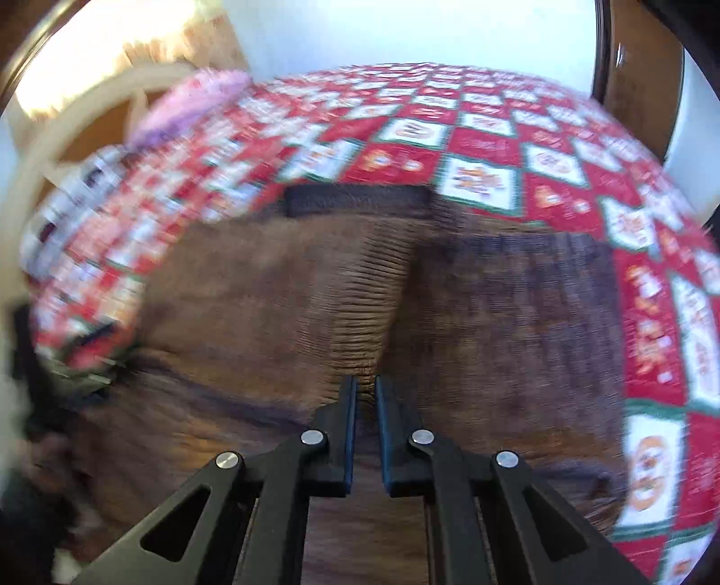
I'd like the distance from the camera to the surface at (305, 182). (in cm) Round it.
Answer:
Maybe 28 cm.
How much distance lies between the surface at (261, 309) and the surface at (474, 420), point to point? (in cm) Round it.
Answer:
About 15 cm.
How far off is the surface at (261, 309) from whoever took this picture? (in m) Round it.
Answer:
Close to 0.18 m.
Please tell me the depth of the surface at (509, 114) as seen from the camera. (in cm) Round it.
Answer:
Approximately 35 cm.
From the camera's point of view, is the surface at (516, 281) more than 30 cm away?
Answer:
no
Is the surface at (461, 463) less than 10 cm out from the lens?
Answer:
yes
